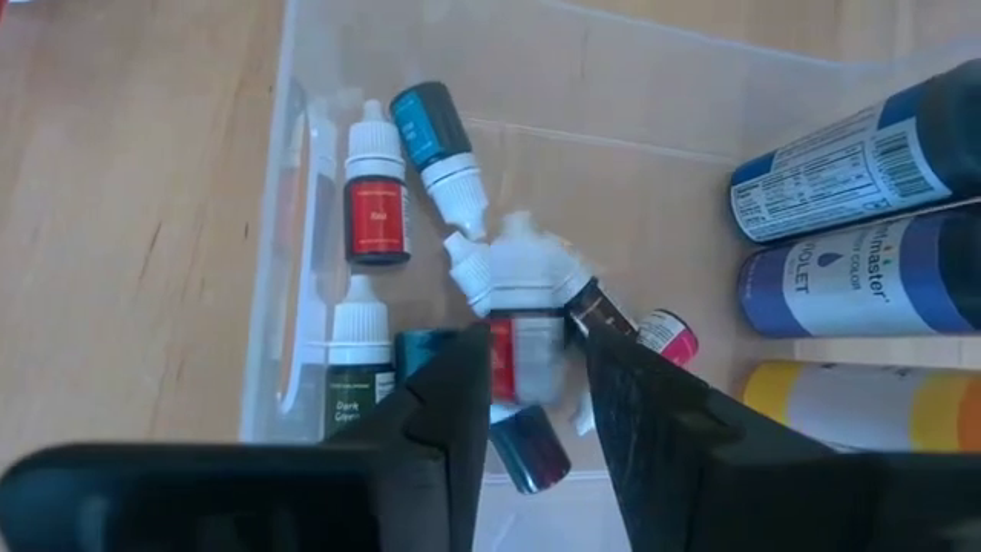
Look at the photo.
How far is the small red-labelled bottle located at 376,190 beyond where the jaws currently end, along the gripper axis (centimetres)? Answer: Roughly 4.2 cm
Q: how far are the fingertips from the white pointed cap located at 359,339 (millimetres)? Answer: Roughly 51 mm
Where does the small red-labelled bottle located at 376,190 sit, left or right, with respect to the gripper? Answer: Left
